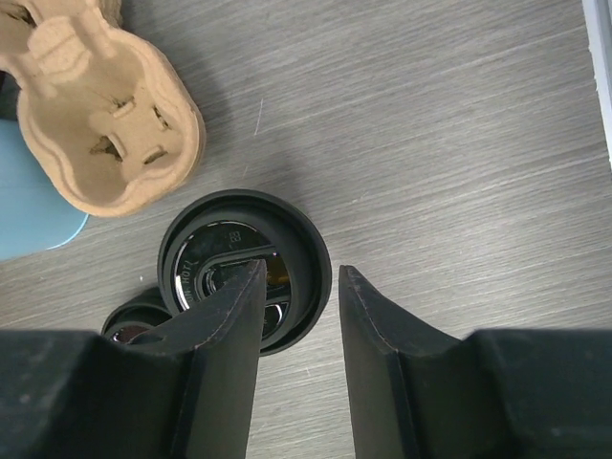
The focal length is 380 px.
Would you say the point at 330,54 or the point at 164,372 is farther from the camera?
the point at 330,54

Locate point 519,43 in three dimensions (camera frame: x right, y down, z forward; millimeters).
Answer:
(149, -130, 259)

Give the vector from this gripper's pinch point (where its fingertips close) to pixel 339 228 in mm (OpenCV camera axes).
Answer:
(28, -19, 142)

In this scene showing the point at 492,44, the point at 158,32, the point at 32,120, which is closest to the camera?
the point at 32,120

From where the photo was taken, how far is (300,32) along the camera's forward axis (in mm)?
272

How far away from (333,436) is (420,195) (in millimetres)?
216

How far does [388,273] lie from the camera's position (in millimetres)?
293

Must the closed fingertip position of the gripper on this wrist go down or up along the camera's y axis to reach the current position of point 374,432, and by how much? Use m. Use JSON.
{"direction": "down", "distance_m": 0.021}

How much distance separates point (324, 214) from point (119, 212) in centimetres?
14.4

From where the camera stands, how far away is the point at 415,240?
287 mm

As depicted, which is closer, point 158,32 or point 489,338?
point 489,338

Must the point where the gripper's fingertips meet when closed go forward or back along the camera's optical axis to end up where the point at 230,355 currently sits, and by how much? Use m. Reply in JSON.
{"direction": "back", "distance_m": 0.070}

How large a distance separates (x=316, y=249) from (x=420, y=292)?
0.16m

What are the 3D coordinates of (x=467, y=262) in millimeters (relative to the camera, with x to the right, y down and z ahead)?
(122, 26, 286)

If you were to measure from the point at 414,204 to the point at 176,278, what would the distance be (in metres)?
0.19

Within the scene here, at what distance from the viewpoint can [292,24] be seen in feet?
0.89

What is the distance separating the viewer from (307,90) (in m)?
0.28

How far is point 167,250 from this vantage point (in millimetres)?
156

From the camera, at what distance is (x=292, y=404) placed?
0.32 meters

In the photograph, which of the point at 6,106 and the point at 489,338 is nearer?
the point at 489,338

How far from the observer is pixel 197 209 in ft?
0.51

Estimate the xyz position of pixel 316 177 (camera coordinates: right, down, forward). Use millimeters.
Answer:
(7, -39, 287)

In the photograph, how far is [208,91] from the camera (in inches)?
11.23

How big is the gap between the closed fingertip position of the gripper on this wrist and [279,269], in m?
0.01

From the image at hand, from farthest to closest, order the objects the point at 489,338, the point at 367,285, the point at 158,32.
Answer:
the point at 158,32
the point at 367,285
the point at 489,338

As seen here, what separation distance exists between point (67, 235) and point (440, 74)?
31.8cm

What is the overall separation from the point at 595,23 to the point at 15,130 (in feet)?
1.33
